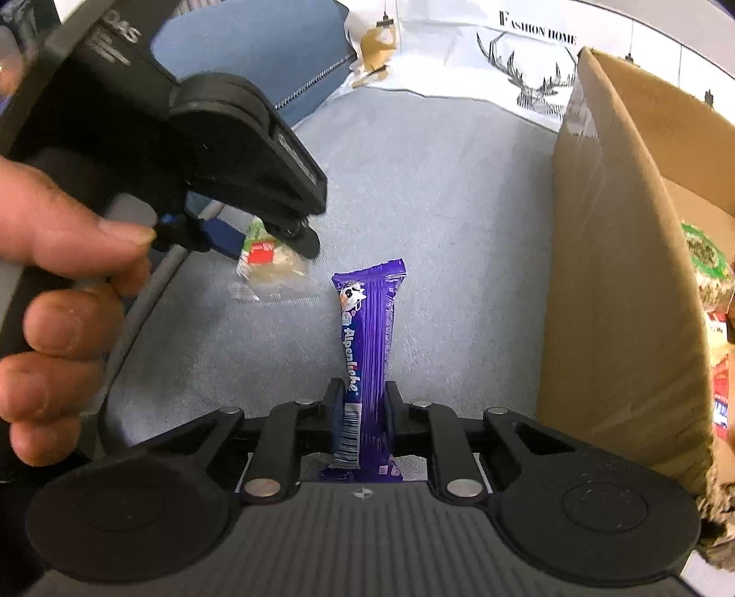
Measured from the camera, the farther of the purple Alpenliebe candy stick near (370, 349) and the spot at (278, 367) is the spot at (278, 367).
The estimated depth of the green-label pack near (269, 267) from the camera is 7.9 in.
Checking the cushion near (450, 221) against the box near (620, 276), the one with less depth is the box.
Of the spot at (580, 547) and the spot at (412, 304), the one in front from the camera's view is the spot at (580, 547).
